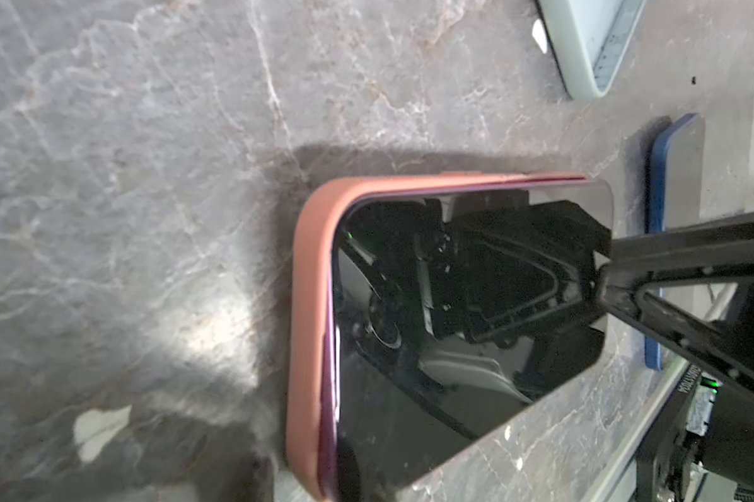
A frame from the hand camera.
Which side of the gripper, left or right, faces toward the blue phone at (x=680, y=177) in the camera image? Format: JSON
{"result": "right"}
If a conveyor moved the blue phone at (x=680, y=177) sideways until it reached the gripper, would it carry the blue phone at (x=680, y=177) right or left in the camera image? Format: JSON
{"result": "left"}
